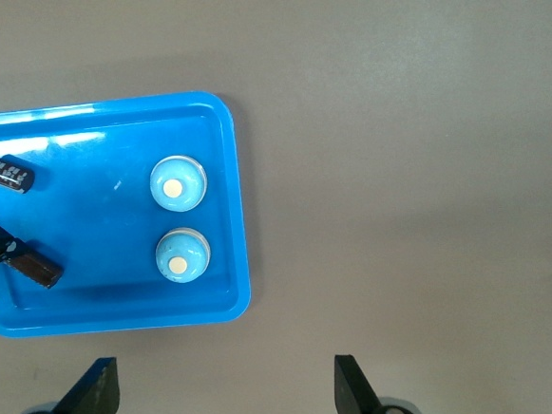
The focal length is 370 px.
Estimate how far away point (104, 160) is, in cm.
42.2
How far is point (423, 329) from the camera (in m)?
0.47
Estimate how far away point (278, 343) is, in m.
0.48
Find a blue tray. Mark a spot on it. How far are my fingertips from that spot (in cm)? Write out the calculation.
Where the fingertips would meet: pixel (226, 363), depth ≈ 16.4 cm
Blue tray: pixel (88, 214), depth ≈ 43.9 cm
Forward = object depth - fingertip depth = 43.9 - 16.4 = 27.5 cm
Right of the fingertips ≈ -18.2 cm
Down from the fingertips ≈ -7.8 cm
Distance = sqrt(forward^2 + right^2 + down^2) = sqrt(27.5^2 + (-18.2)^2 + (-7.8)^2) = 33.9 cm
